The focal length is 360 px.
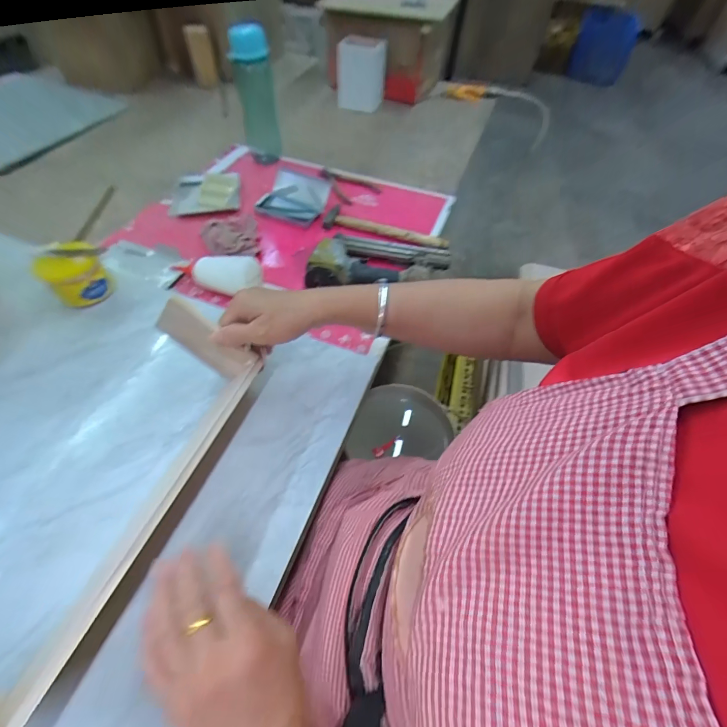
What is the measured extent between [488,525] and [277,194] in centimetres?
78.2

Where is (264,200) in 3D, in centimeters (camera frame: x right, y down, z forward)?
(-20.7, -34.2, 75.8)

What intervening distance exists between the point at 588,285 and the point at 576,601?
0.731ft

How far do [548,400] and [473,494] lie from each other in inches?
3.10

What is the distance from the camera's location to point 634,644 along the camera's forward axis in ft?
0.430

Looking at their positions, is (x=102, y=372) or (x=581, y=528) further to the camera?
(x=102, y=372)

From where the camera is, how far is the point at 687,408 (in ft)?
0.541

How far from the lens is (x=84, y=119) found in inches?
36.05

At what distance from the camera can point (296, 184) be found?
75.7cm

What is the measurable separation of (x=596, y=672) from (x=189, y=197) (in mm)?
877

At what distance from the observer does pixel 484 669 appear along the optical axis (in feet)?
0.492

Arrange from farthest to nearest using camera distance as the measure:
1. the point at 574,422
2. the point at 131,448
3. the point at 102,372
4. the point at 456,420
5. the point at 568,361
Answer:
1. the point at 456,420
2. the point at 102,372
3. the point at 131,448
4. the point at 568,361
5. the point at 574,422

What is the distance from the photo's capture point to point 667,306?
0.211m

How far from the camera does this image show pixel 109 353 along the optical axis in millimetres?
504

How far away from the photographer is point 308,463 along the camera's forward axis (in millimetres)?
425

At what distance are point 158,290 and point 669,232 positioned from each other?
0.633 meters

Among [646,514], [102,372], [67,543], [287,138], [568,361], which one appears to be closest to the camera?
[646,514]

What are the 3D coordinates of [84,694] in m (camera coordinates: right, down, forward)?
(-0.229, 0.272, 0.298)

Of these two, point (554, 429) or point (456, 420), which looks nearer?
point (554, 429)

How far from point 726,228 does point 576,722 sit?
0.843 feet

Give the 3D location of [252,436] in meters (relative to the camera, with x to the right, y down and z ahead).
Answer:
(-0.135, 0.089, 0.441)

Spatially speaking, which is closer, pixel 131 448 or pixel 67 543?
pixel 67 543

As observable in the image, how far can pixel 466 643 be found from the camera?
0.161m
